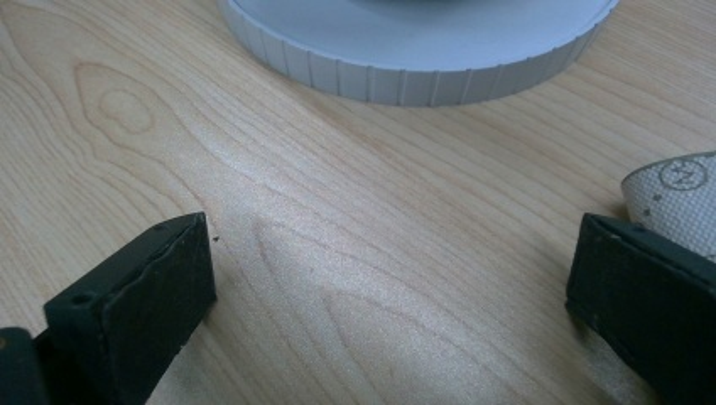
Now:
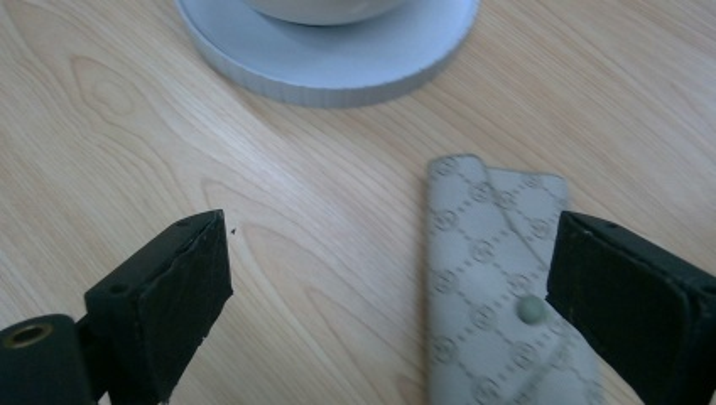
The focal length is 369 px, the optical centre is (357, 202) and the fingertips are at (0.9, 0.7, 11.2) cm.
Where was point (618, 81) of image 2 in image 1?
out of view
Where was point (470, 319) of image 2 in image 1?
out of view
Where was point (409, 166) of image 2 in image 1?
[575, 181]
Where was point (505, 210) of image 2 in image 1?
out of view
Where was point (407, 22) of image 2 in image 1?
out of view
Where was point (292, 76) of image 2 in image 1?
[384, 60]
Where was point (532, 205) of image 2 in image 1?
out of view
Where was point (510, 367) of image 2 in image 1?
out of view
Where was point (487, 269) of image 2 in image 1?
out of view
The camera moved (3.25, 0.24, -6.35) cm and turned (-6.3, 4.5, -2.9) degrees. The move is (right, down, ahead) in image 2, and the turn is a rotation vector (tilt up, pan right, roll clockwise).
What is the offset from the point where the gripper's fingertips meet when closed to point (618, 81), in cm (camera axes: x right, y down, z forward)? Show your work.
In image 1: out of view, so can't triangulate
Depth ≈ 20.7 cm
Right of the camera ≈ 14.9 cm
Down from the camera ≈ -6.8 cm
From the fingertips = (right, down, depth) - fingertips = (14.9, -6.8, 20.7) - (0.9, 0.7, 11.2) = (14.0, -7.5, 9.5) cm
Between the fingers? no
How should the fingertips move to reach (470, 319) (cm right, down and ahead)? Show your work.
In image 1: out of view, so can't triangulate
Depth ≈ 12.9 cm
Right of the camera = (x - centre x) × depth / focal length = (470 - 357) × 12.9 / 369 = 4.0 cm
Down from the camera = (y - centre y) × depth / focal length = (319 - 202) × 12.9 / 369 = 4.1 cm
From the fingertips = (right, down, depth) - fingertips = (4.0, 4.1, 12.9) - (0.9, 0.7, 11.2) = (3.1, 3.4, 1.7) cm
Between the fingers? no
